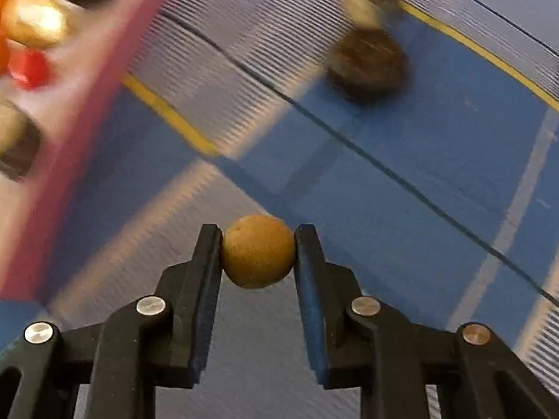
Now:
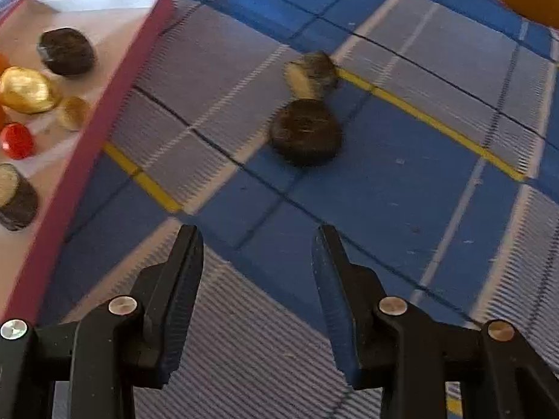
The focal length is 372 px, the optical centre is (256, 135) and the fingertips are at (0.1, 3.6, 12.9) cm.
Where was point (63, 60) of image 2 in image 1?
out of view
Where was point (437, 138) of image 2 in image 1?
[508, 82]
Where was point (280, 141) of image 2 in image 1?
[339, 73]
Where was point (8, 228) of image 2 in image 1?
[7, 176]
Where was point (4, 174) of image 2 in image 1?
[3, 115]
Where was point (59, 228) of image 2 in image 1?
[69, 173]
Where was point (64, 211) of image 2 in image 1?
[75, 153]
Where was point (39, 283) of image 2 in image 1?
[43, 239]
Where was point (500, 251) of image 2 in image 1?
out of view
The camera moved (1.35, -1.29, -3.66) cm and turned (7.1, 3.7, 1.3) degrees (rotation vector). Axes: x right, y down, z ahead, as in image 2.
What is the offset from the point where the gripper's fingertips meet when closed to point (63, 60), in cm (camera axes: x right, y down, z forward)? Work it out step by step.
In image 1: out of view, so can't triangulate
Depth by eye ≈ 25.6 cm
Right of the camera ≈ -14.9 cm
Down from the camera ≈ -5.8 cm
From the fingertips = (right, down, depth) - fingertips = (-14.9, -5.8, 25.6) - (0.1, 3.6, 12.9) = (-15.0, -9.4, 12.7) cm
Would the fingertips close on that exact spot? no
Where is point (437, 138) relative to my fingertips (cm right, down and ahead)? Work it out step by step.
In image 1: (508, 82)
Lens distortion: too large to triangulate
Depth by eye ≈ 23.4 cm
Right of the camera ≈ 12.4 cm
Down from the camera ≈ 0.2 cm
From the fingertips = (right, down, depth) - fingertips = (12.4, 0.2, 23.4) - (0.1, 3.6, 12.9) = (12.3, -3.4, 10.5) cm
Would the fingertips close on that exact spot? no
